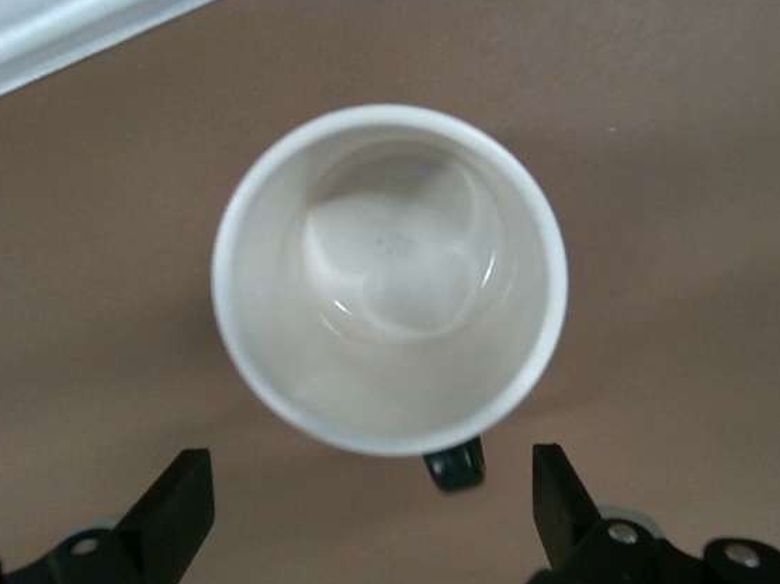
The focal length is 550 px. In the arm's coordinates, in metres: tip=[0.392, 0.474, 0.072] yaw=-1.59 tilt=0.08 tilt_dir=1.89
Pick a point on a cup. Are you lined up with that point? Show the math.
Cup: pixel (390, 261)
Where the gripper would land: (391, 391)
Gap right in the picture: about -0.001 m
Gap up in the picture: about 0.049 m
Picture right, in the arm's axes = (cos(yaw), sin(yaw)) = (cos(-1.59), sin(-1.59)) = (-0.019, -1.000)
Picture up, in the arm's axes = (-sin(yaw), cos(yaw)) = (1.000, -0.019)
Move = gap right * picture right + gap up * picture up = -0.001 * (-0.019, -1.000) + 0.049 * (1.000, -0.019) = (0.049, 0.000) m
Target = tip + move = (0.392, 0.474) + (0.049, 0.000) = (0.441, 0.474) m
Length of the move = sqrt(0.049^2 + 0.000^2) = 0.049 m
Lined up (within 0.02 m)? 0.049 >= 0.02, so no
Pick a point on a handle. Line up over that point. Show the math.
Handle: pixel (456, 468)
Where the gripper would land: (391, 391)
Gap right in the picture: about 0.024 m
Gap up in the picture: about -0.019 m
Picture right, in the arm's axes = (cos(yaw), sin(yaw)) = (cos(-1.59), sin(-1.59)) = (-0.019, -1.000)
Picture up, in the arm's axes = (-sin(yaw), cos(yaw)) = (1.000, -0.019)
Move = gap right * picture right + gap up * picture up = 0.024 * (-0.019, -1.000) + (-0.019) * (1.000, -0.019) = (-0.019, -0.024) m
Target = tip + move = (0.392, 0.474) + (-0.019, -0.024) = (0.373, 0.450) m
Length of the move = sqrt((-0.019)^2 + (-0.024)^2) = 0.031 m
Lined up before moving (within 0.02 m)? 0.031 >= 0.02, so no
